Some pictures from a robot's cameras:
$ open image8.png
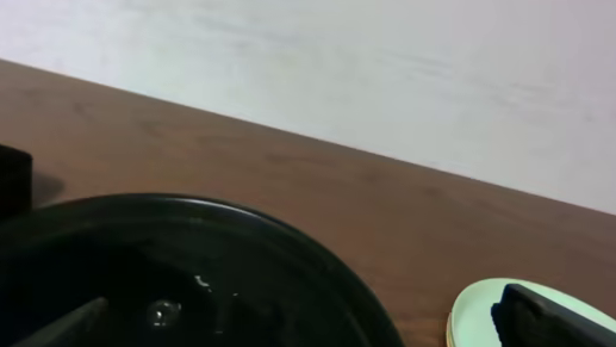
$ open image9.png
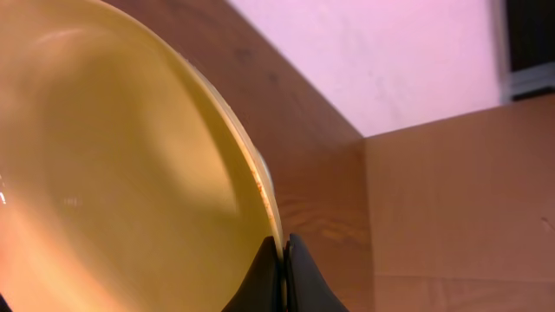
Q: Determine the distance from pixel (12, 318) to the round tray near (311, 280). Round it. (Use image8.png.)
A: ~22 centimeters
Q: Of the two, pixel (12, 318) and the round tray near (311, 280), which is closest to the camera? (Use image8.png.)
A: Pixel (12, 318)
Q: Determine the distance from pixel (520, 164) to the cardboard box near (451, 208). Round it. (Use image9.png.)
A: ~20 centimeters
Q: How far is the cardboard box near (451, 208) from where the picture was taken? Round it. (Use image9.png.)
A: ~77 centimeters
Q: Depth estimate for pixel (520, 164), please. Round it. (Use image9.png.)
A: ~72 centimeters
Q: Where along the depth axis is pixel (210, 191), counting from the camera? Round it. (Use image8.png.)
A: ~43 centimeters
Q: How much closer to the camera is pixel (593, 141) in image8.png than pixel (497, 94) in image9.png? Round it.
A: 20 centimeters
